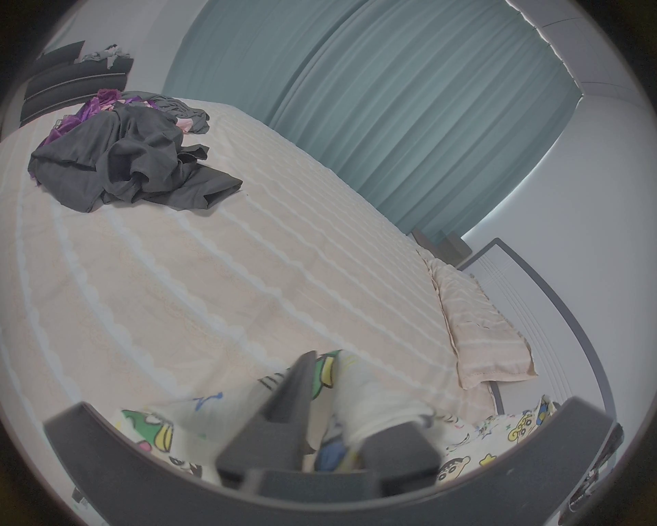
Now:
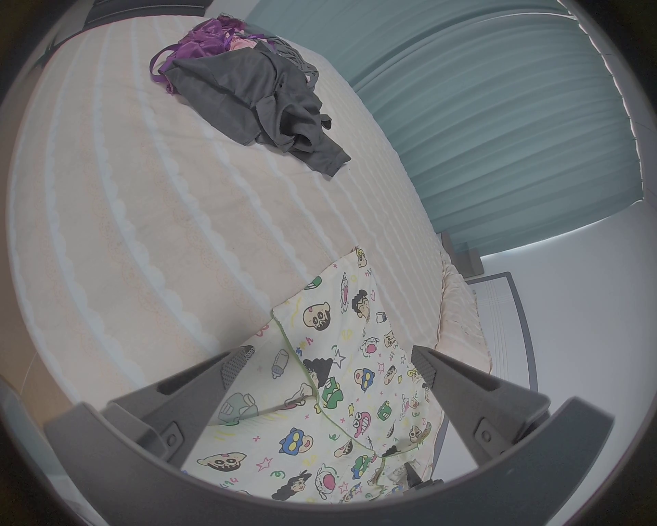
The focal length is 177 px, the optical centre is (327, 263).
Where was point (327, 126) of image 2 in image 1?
[203, 157]
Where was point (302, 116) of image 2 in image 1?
[132, 151]
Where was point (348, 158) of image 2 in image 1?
[237, 182]
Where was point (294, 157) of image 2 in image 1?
[149, 203]
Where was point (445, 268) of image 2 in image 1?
[429, 266]
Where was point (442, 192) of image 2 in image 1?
[394, 191]
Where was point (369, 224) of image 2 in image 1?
[287, 253]
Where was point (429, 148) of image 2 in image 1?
[363, 153]
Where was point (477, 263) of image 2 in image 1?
[461, 245]
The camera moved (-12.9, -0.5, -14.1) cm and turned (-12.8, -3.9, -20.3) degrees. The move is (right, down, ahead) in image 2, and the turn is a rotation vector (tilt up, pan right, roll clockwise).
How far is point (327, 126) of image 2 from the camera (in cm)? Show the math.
Same point in image 1: (203, 157)
Lens distortion: too large to triangulate
Estimated depth ≈ 35.8 cm
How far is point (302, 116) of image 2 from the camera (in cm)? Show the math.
Same point in image 1: (132, 151)
Lens distortion: too large to triangulate
Estimated depth ≈ 23.2 cm
